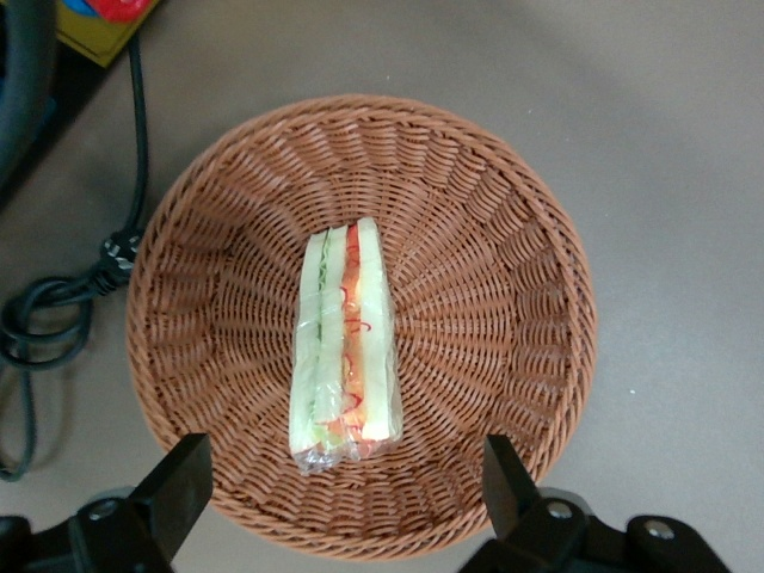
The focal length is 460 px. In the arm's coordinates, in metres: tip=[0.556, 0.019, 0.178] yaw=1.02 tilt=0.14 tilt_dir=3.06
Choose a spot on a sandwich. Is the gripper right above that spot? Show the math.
Sandwich: pixel (344, 346)
Going straight down, the gripper lands at: (366, 396)
Offset right in the picture ~ -0.013 m
Offset up in the picture ~ 0.020 m
Picture right, in the arm's axes = (cos(yaw), sin(yaw)) = (cos(1.02), sin(1.02)) = (0.523, 0.852)
Picture up, in the arm's axes = (-sin(yaw), cos(yaw)) = (-0.852, 0.523)
Move = offset right * picture right + offset up * picture up = -0.013 * (0.523, 0.852) + 0.020 * (-0.852, 0.523) = (-0.024, -0.001) m
Target = tip + move = (0.556, 0.019) + (-0.024, -0.001) = (0.532, 0.018) m
Distance to move = sqrt((-0.024)**2 + (-0.001)**2) = 0.024 m
Lined up (within 0.02 m)? 0.024 >= 0.02, so no
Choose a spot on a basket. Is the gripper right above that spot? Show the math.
Basket: pixel (501, 239)
Going straight down, the gripper lands at: (366, 396)
Offset right in the picture ~ 0.083 m
Offset up in the picture ~ 0.080 m
Picture right, in the arm's axes = (cos(yaw), sin(yaw)) = (cos(1.02), sin(1.02)) = (0.523, 0.852)
Picture up, in the arm's axes = (-sin(yaw), cos(yaw)) = (-0.852, 0.523)
Move = offset right * picture right + offset up * picture up = 0.083 * (0.523, 0.852) + 0.080 * (-0.852, 0.523) = (-0.025, 0.113) m
Target = tip + move = (0.556, 0.019) + (-0.025, 0.113) = (0.531, 0.132) m
Distance to move = sqrt((-0.025)**2 + 0.113**2) = 0.116 m
Lined up (within 0.02 m)? 0.116 >= 0.02, so no
